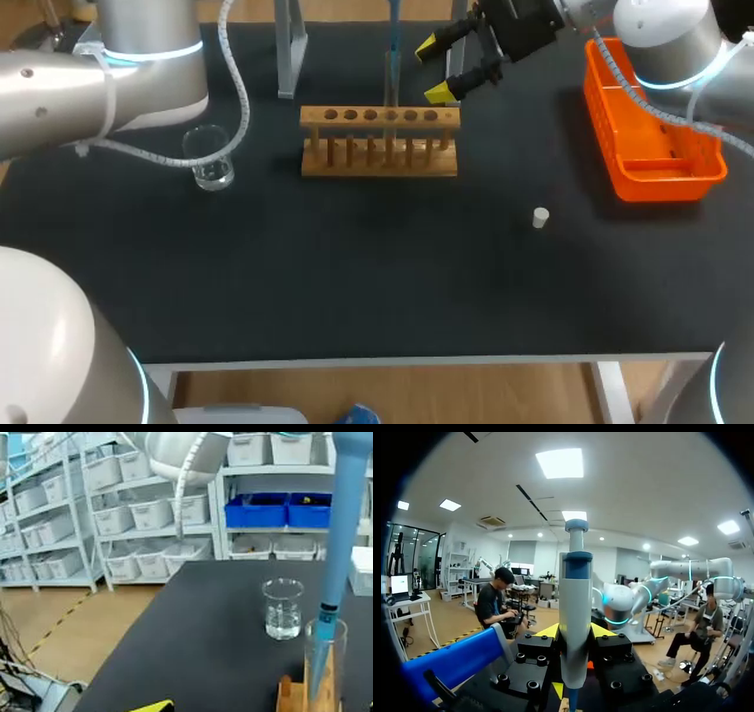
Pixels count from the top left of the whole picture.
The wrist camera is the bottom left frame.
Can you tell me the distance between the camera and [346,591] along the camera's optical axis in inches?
19.69

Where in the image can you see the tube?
(318,664)

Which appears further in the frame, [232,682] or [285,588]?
[285,588]

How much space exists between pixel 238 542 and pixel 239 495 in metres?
0.409

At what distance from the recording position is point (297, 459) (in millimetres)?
1581

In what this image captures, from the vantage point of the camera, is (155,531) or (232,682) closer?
(232,682)

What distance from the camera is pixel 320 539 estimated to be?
1977 millimetres

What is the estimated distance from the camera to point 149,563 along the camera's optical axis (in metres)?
2.277

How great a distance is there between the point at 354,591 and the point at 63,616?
2.455 metres

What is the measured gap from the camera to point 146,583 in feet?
8.526

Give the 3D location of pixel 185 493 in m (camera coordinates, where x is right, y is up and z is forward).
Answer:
(-0.039, 0.677, 2.314)

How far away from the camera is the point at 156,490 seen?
2.539m

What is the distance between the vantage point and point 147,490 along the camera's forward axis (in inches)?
101.39

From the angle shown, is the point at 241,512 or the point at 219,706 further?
the point at 241,512

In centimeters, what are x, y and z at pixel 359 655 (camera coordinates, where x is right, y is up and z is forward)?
(25.3, -12.4, 33.2)

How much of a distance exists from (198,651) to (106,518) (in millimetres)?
2072

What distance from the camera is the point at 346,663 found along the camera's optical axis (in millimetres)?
326

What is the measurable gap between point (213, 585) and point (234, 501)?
1.603 m
